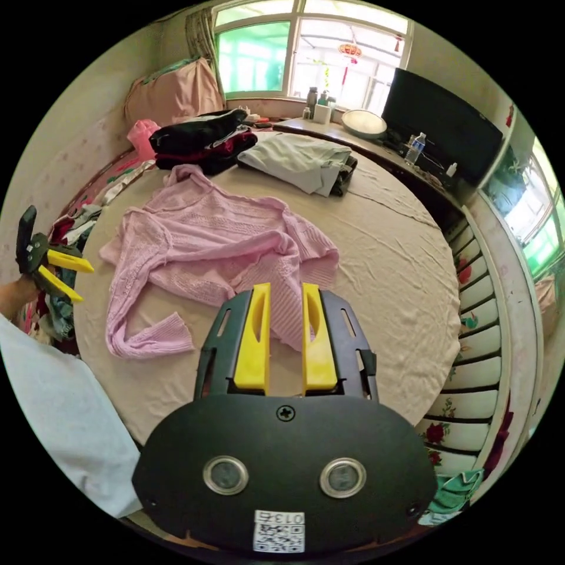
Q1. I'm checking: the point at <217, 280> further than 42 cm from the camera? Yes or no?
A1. no

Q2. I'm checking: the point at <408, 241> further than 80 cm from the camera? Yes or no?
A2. no

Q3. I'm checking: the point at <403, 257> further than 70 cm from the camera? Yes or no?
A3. no

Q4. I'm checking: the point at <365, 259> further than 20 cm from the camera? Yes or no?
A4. yes

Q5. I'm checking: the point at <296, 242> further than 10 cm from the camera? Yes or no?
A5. yes

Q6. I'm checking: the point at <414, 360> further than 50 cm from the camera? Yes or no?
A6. no

